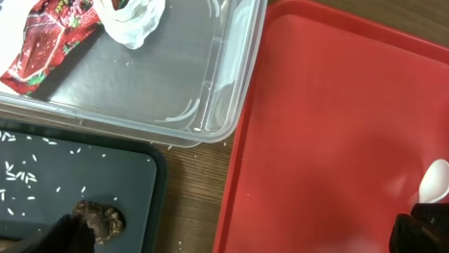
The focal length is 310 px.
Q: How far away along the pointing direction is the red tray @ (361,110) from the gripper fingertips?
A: 25.7 centimeters.
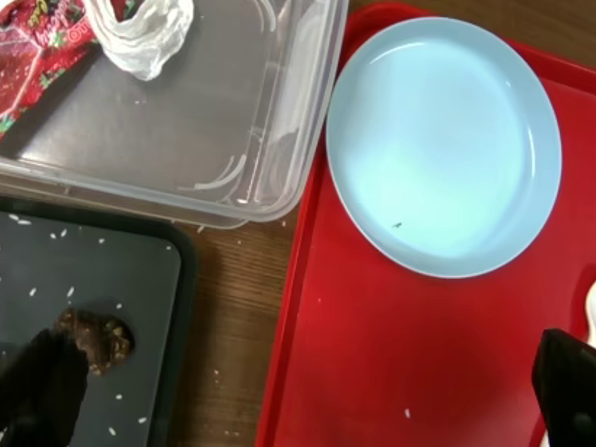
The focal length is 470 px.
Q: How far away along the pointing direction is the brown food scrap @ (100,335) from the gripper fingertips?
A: 13.0 centimeters.
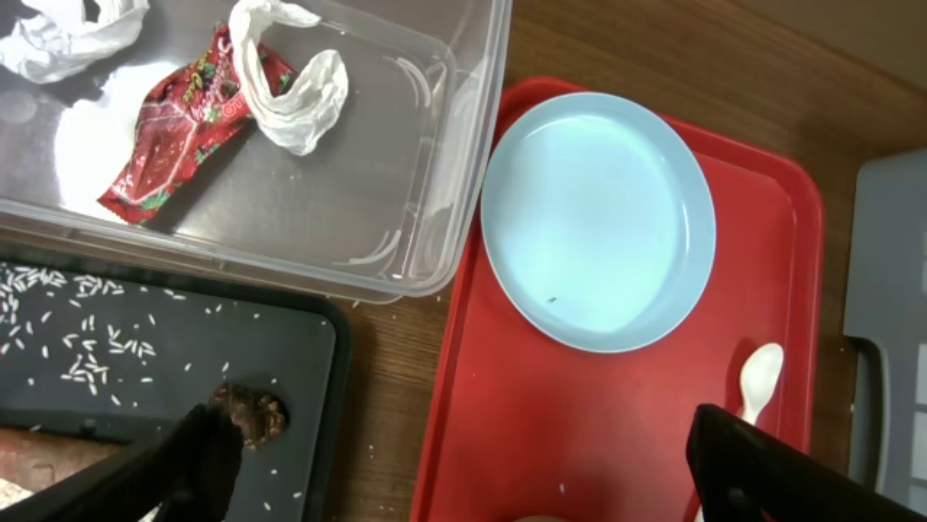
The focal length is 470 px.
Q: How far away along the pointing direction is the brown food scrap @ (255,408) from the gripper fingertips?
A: 13.1 centimeters.
